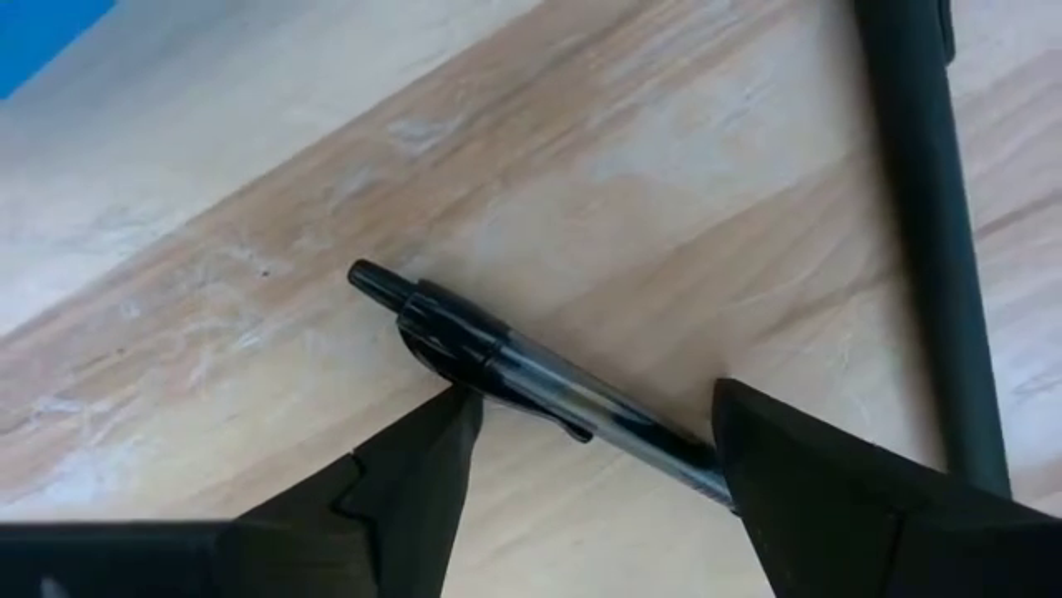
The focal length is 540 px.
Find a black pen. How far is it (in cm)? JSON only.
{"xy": [540, 387], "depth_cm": 8.6}
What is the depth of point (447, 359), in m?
0.083
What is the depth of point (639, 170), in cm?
8.3
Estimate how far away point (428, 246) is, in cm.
8.7
